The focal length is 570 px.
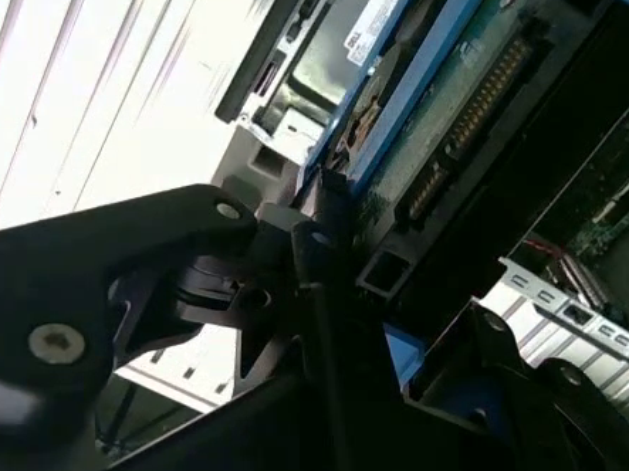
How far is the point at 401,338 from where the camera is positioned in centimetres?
12.4

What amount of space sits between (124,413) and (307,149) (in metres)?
1.45

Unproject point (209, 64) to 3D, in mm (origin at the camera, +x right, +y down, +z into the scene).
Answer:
(-85, -139, 471)

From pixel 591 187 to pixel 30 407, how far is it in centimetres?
45.2

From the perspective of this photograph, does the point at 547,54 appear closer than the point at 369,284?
Yes

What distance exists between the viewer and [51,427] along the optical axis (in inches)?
2.57

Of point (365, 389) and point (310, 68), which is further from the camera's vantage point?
point (310, 68)

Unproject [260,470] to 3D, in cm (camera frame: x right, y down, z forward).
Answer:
(-0.6, 2.8, 6.7)

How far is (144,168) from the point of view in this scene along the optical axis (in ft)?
1.70

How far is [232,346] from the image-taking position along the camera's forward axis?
0.61 metres

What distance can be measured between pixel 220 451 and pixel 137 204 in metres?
0.05

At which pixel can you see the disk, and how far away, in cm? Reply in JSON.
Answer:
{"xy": [459, 82], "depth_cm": 12.1}

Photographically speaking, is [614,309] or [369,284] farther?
[614,309]

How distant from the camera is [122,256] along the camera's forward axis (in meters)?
0.09

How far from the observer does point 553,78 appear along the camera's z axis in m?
0.10

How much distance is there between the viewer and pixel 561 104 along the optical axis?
0.339 feet

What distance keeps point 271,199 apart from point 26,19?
242mm

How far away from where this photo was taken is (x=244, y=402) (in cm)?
7.6
